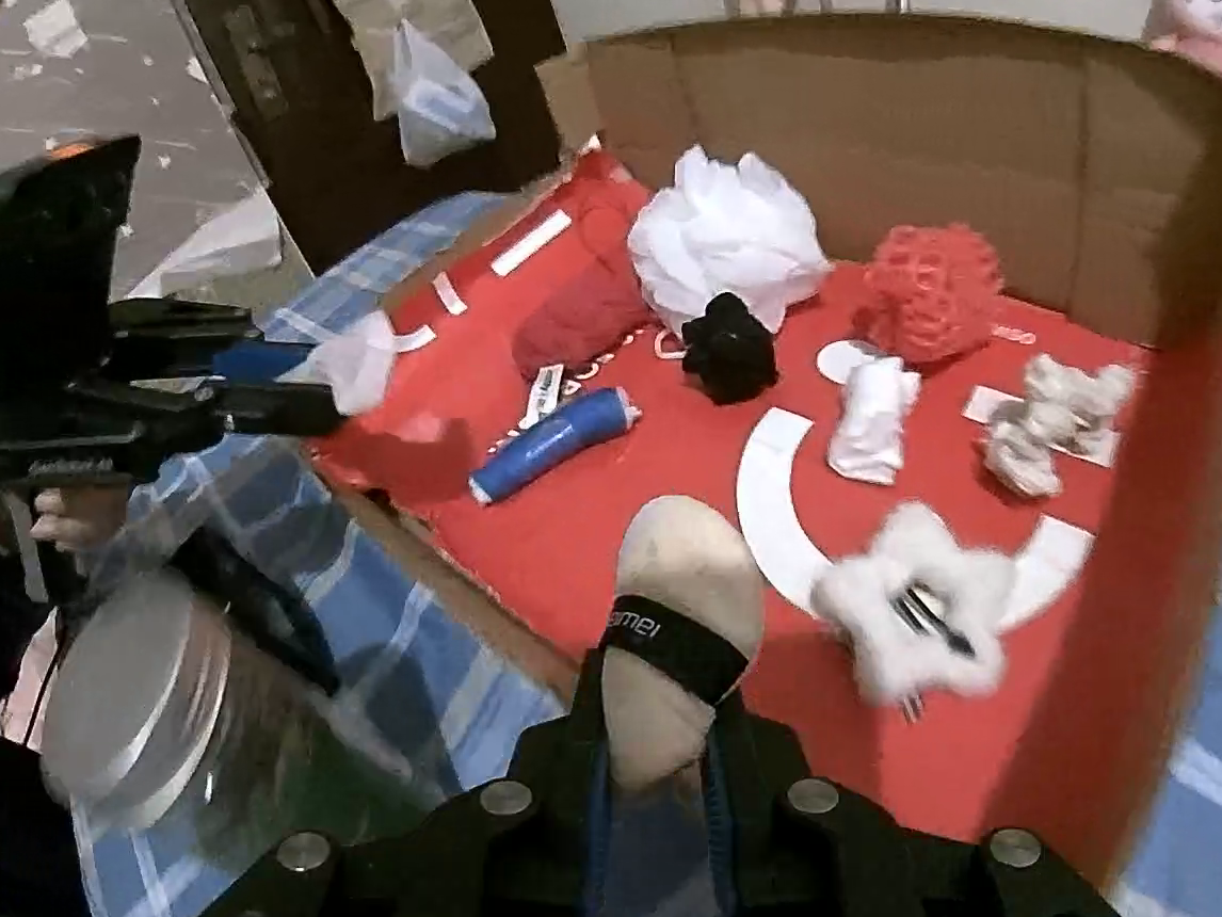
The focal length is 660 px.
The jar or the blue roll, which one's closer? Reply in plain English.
The jar sits closer.
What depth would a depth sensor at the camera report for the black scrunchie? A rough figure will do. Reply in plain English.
I'd say 10 in.
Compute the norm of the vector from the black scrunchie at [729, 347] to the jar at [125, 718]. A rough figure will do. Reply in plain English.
About 9 in, straight-line.
